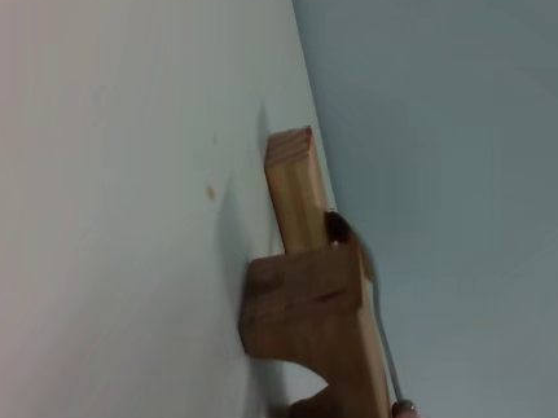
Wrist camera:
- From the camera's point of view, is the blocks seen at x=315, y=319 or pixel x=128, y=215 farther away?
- The blocks seen at x=315, y=319.
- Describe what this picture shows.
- A blurry close-up shows wooden blocks, one with a curved cutout, on a plain whitish surface next to a pale bluish-grey area, with a thin dark cord-like thing alongside them.
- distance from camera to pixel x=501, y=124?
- 499 millimeters.
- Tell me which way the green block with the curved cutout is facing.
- The block with the curved cutout isn't green; it's brown wood.
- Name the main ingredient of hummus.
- Chickpeas
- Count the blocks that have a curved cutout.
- There is one block with a curved cutout.
